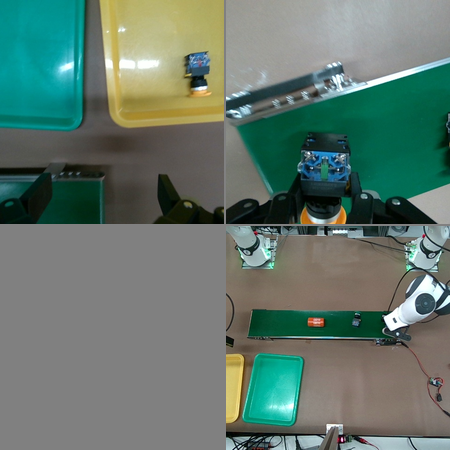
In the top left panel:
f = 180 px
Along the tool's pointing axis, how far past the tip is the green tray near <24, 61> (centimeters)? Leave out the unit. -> 19.9
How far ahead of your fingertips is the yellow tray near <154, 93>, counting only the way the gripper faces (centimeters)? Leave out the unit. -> 20.0
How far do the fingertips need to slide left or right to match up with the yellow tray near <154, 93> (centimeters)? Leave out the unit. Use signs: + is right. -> 8.4
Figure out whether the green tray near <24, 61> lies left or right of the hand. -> left
